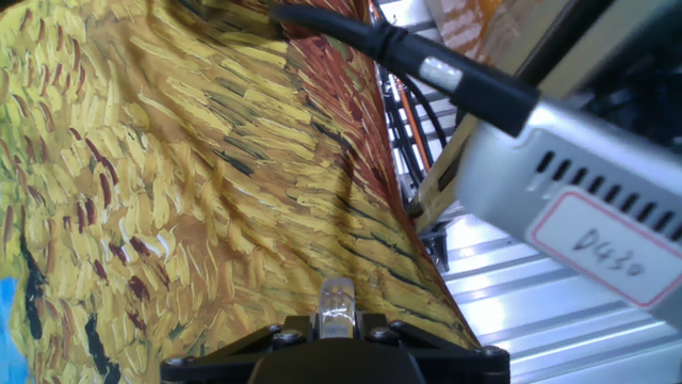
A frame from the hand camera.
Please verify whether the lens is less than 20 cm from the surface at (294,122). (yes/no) No.
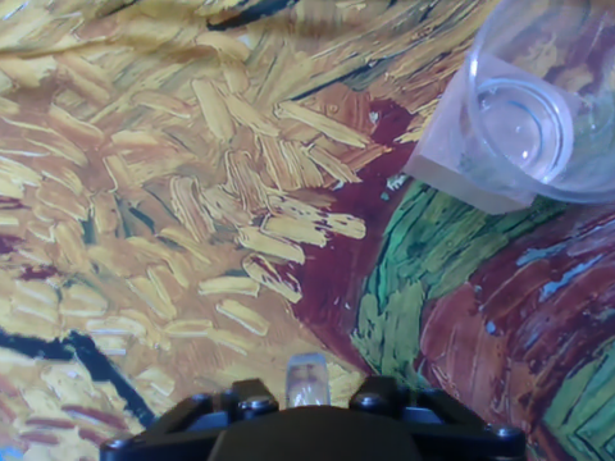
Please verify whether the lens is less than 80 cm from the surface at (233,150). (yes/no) Yes.
